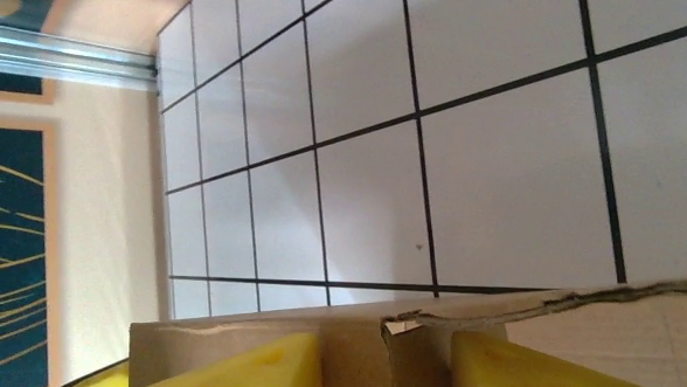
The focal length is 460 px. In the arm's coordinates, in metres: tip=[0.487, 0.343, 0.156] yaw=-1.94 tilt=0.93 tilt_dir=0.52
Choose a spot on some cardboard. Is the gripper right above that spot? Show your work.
Cardboard: pixel (671, 337)
Spot straight below the gripper: (383, 357)
Gap right in the image: about 0.014 m
Gap up in the image: about -0.019 m (as if seen from straight overhead; perspective puts the point's pixel above the landing spot)
Image right, in the arm's axes = (cos(yaw), sin(yaw)) = (cos(-1.94), sin(-1.94)) = (-0.361, -0.933)
Image up, in the arm's axes = (-sin(yaw), cos(yaw)) = (0.933, -0.361)
Move = gap right * image right + gap up * image up = 0.014 * (-0.361, -0.933) + (-0.019) * (0.933, -0.361) = (-0.023, -0.006) m
New position = tip + move = (0.487, 0.343) + (-0.023, -0.006) = (0.464, 0.337) m
Distance to move = sqrt((-0.023)^2 + (-0.006)^2) = 0.024 m
Lined up (within 0.02 m)? 0.024 >= 0.02, so no
